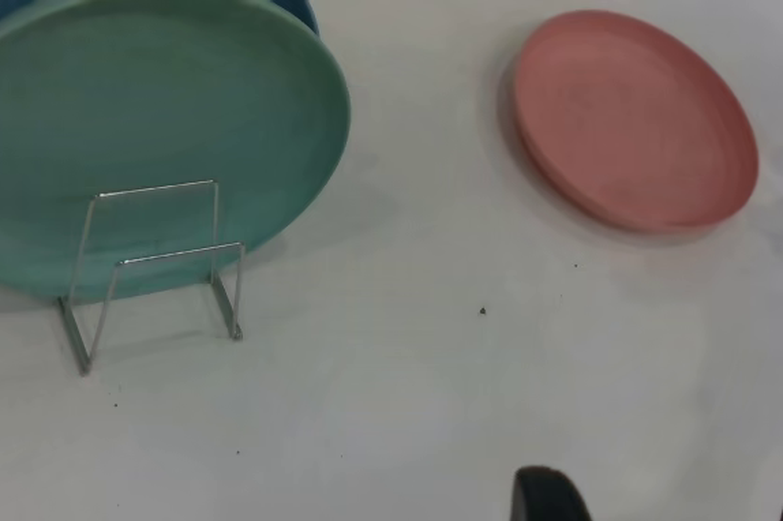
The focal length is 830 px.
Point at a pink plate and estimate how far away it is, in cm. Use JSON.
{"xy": [634, 115], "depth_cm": 63.3}
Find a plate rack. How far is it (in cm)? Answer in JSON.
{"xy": [175, 255], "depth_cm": 45.4}
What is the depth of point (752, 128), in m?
0.667
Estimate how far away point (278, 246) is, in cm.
50.5
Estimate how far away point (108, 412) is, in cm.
43.3
